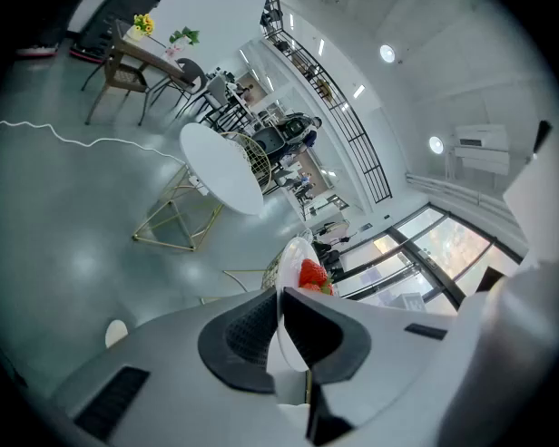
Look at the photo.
How far apart, point to point, are the surface at 402,275 and the surface at 355,137, in metres? No need to be exact.
=> 4.6 m
I want to know how far the surface at 276,165 is from the surface at 360,179. (Unit: metres) No need to be exact.
=> 3.9 m
Say the depth of the surface at 354,121. (Unit: metres) No need to be exact.
=> 3.9 m
If I'm looking through this camera, how far away is the surface at 234,162, in metres? No need to be exact.
=> 0.7 m
Tell me how far into the scene the surface at 355,137 sits, measured from the camera. (Unit: metres) No need to be exact.
=> 4.1 m
